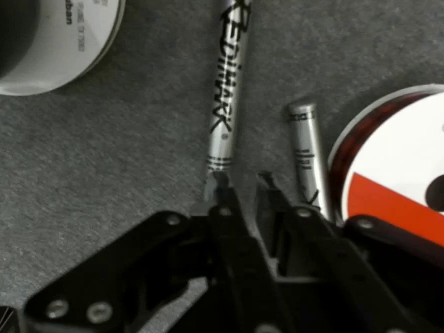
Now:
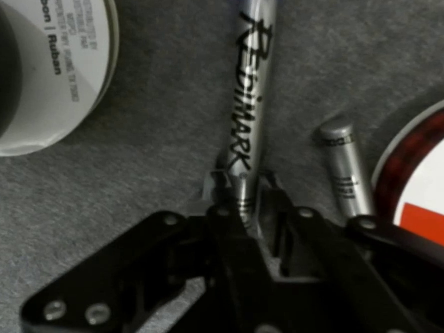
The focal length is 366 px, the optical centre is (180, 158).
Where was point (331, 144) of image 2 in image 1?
[295, 119]
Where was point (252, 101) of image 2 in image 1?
[233, 68]
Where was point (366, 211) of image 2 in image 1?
[321, 182]
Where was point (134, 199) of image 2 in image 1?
[116, 152]
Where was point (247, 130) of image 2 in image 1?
[229, 95]
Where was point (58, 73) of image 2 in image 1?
[69, 23]
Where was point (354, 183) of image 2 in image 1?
[312, 155]
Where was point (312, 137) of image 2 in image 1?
[282, 113]
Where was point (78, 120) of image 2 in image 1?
[81, 68]
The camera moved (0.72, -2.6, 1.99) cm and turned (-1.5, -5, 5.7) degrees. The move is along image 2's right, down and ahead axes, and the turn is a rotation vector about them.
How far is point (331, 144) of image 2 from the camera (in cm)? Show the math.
Same point in image 1: (295, 119)
Lens distortion: small
Without the rotation = (295, 119) rotated by (1.5, 5, -5.7) degrees = (326, 95)
Disparity in y = 95 - 144 = -49 px
Pixels from centre = 95 - 158 = -63 px
Depth = (focal length · move down - pixels from centre · move ahead) / disparity = (366 · (-2.6) - (-63) · 1.99) / (-49) = (-951.6 - (-125.37)) / (-49) = -826.23 / (-49) = 16.9 cm
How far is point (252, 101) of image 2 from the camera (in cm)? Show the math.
Same point in image 1: (233, 68)
Lens distortion: small
Without the rotation = (233, 68) rotated by (1.5, 5, -5.7) degrees = (257, 50)
Disparity in y = 50 - 101 = -51 px
Pixels from centre = 50 - 158 = -108 px
Depth = (focal length · move down - pixels from centre · move ahead) / disparity = (366 · (-2.6) - (-108) · 1.99) / (-51) = (-951.6 - (-214.92)) / (-51) = -736.68 / (-51) = 14.4 cm
